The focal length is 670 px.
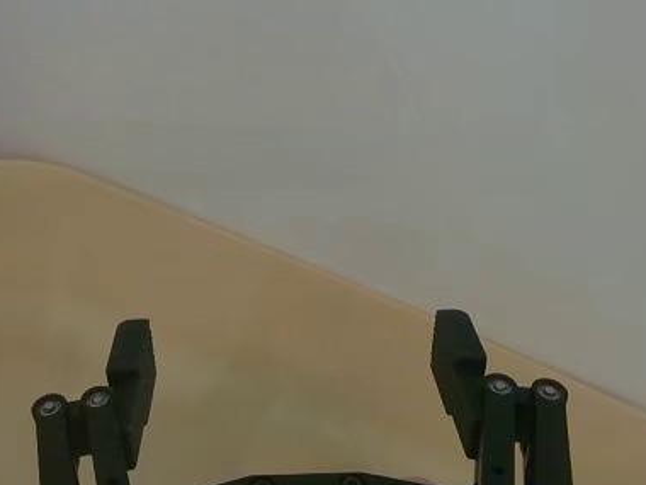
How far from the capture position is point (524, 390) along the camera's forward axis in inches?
6.01

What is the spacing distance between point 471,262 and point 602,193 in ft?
0.17

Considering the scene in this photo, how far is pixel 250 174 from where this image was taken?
0.25 meters

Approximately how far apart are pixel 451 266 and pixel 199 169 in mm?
104

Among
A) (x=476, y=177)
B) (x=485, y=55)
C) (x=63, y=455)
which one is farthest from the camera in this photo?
(x=476, y=177)

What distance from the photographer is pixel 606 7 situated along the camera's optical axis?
0.20 m

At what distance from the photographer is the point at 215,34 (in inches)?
8.63

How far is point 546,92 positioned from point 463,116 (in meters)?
0.03

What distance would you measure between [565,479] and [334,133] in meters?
0.14

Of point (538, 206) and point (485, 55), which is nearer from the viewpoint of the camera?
point (485, 55)

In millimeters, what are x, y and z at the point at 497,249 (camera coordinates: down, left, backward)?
(2, -64, -255)

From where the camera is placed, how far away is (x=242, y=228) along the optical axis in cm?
26.6

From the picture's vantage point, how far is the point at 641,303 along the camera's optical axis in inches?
10.22

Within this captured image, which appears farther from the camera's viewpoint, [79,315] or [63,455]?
[79,315]

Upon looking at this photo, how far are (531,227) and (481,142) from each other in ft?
0.13

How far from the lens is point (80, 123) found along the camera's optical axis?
0.25 m

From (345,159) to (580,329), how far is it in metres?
0.12

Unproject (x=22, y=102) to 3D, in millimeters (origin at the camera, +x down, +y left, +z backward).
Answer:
(-54, 117, -248)

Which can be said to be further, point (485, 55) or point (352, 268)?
point (352, 268)

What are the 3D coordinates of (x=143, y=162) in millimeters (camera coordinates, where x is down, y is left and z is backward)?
(-31, 70, -256)

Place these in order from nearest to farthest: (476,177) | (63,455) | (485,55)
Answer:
(63,455) → (485,55) → (476,177)

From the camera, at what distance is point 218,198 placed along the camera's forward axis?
259 millimetres

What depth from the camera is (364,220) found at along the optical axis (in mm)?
256
